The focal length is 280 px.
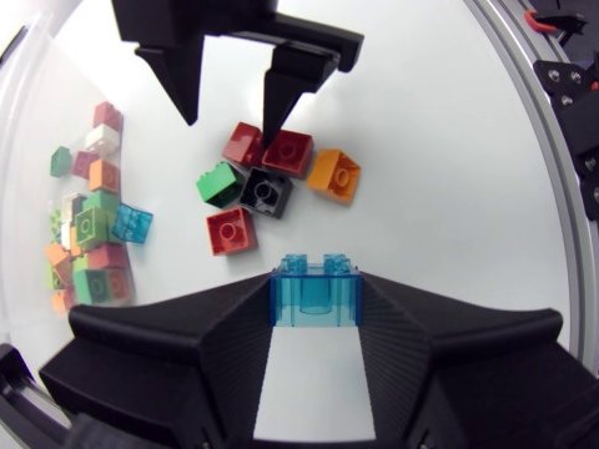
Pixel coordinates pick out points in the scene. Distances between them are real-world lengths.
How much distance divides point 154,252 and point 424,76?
1.021ft

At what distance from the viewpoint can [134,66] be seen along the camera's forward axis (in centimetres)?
29.5

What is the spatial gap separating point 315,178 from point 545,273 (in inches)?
8.97

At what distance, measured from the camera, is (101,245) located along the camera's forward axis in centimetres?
22.1

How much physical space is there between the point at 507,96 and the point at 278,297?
286 millimetres

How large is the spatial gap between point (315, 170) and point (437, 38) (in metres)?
0.208

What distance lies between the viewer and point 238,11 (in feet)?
0.369

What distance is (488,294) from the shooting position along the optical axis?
0.193m

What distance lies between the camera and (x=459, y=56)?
0.220 m

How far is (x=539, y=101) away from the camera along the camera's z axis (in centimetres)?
17.4

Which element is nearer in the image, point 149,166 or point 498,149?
point 498,149

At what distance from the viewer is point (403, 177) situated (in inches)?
8.54

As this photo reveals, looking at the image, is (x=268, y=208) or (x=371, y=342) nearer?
(x=371, y=342)

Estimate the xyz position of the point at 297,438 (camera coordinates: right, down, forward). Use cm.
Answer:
(-0.5, 19.6, 20.4)

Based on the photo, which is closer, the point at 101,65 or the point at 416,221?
the point at 416,221

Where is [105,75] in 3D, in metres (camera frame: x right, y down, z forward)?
(-0.297, -0.215, 0.307)

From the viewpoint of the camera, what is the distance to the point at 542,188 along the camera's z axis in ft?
0.628
